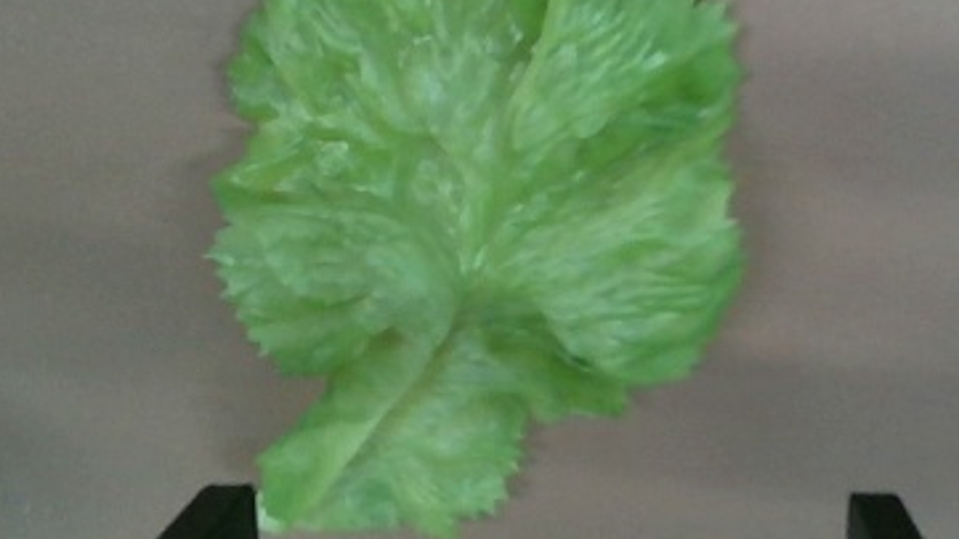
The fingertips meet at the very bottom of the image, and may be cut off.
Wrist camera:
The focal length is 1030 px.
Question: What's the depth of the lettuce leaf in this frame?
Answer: 22.8 cm.

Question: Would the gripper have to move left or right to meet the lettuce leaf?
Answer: Left.

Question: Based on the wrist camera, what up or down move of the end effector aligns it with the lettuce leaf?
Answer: Up by 3.2 cm.

